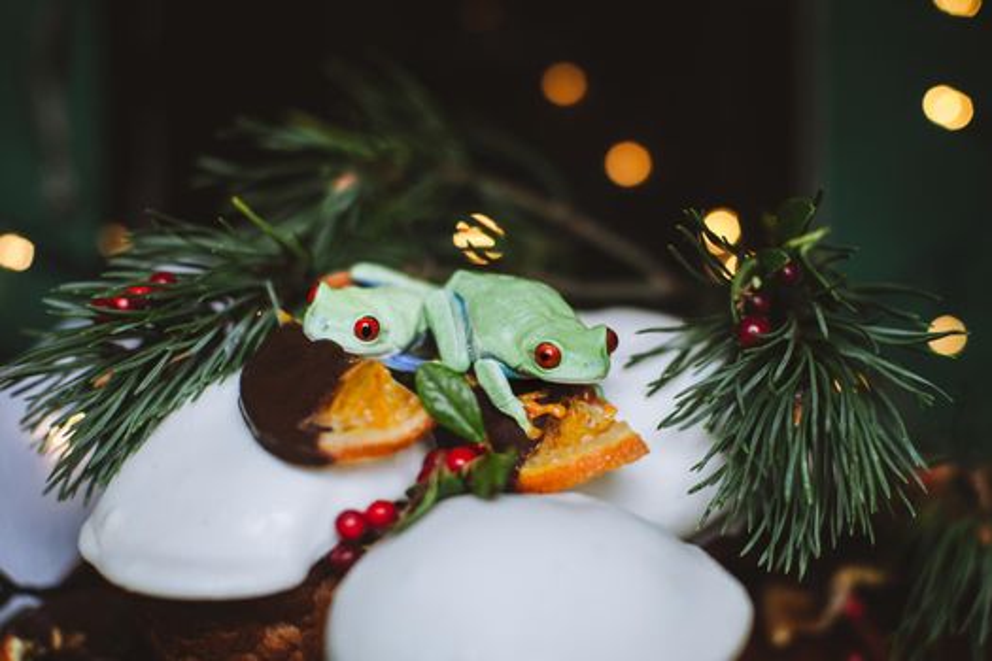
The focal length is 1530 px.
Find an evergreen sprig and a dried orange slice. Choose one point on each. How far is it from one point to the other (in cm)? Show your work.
Evergreen sprig: pixel (798, 388), depth ≈ 48.0 cm
Dried orange slice: pixel (579, 448), depth ≈ 45.5 cm
Difference in the image plane ≈ 7.2 cm
Depth difference = 48.0 - 45.5 = 2.5 cm
Distance = sqrt(difference in the image plane^2 + depth difference^2) = sqrt(7.2^2 + 2.5^2) = 7.6 cm
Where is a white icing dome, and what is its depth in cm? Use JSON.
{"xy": [223, 507], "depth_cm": 43.8}
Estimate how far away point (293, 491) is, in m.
0.441
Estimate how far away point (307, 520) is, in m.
0.439
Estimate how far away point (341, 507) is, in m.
0.445
